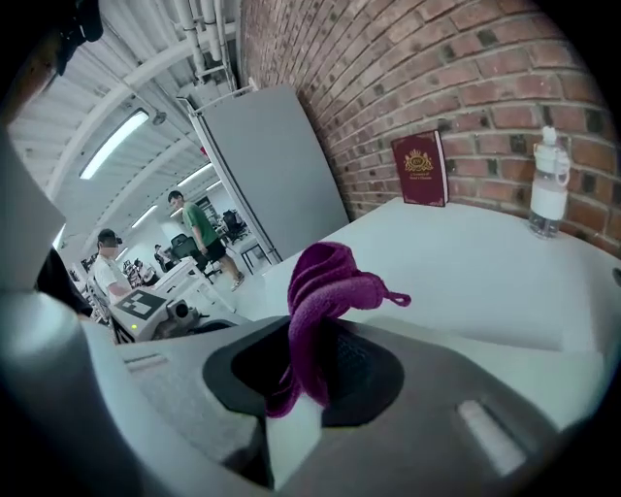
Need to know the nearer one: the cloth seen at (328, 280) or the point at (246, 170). cloth seen at (328, 280)
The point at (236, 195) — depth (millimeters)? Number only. 666
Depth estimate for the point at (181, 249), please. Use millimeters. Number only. 2279
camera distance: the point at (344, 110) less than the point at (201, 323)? No
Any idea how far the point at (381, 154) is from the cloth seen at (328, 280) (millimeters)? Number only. 622
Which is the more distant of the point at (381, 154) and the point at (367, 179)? point at (367, 179)
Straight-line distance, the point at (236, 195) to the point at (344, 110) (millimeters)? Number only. 643
